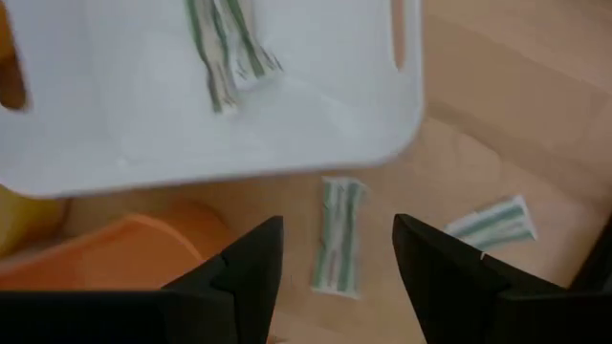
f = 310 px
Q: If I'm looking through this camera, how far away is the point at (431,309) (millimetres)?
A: 79 mm or so.
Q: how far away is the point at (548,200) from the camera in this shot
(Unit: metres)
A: It's roughly 0.214 m from the lens.
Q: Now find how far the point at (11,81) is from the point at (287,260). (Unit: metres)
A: They're about 0.220 m apart.
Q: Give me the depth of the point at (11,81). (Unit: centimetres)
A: Somewhere near 20.3 cm.
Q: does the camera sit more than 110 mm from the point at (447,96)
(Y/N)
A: Y
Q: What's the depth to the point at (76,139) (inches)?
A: I'd estimate 7.7 in.
